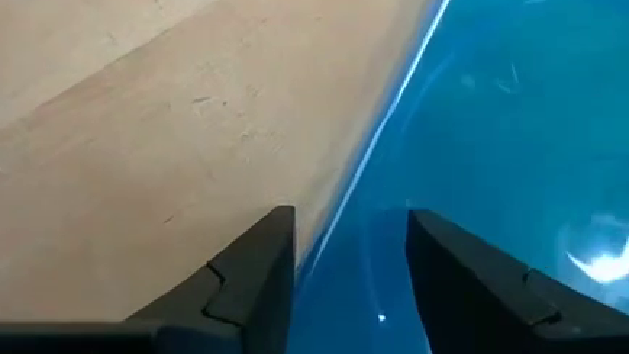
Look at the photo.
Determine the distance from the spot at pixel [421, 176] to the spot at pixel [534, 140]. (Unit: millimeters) about 41 millimeters
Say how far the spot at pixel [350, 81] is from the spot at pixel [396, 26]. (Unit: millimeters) about 22 millimeters
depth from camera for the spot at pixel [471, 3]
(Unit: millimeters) about 132 millimeters
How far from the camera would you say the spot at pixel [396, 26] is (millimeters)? about 123 millimeters
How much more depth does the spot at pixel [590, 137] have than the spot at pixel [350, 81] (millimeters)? about 28 millimeters
